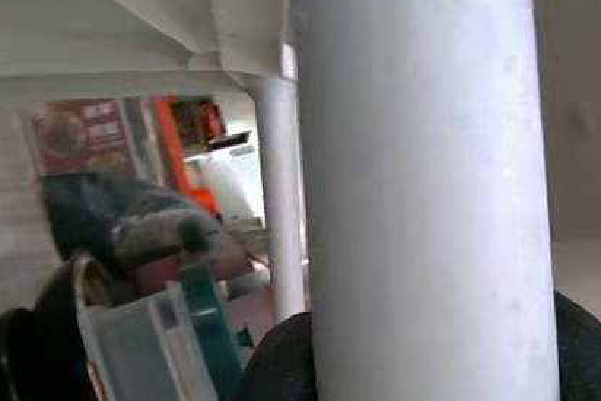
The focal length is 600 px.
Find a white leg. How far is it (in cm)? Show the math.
Pixel: (435, 344)
Edges: (311, 272), (549, 257)
Size in pixels = sqrt((549 - 311)^2 + (272 - 257)^2) = 238 px
Physical size ≈ 2.7 cm
Distance = focal length * physical size / size in pixels = 600 * 2.7 / 238 = 6.8 cm
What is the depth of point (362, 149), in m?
0.062
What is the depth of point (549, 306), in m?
0.068
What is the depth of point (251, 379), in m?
0.073
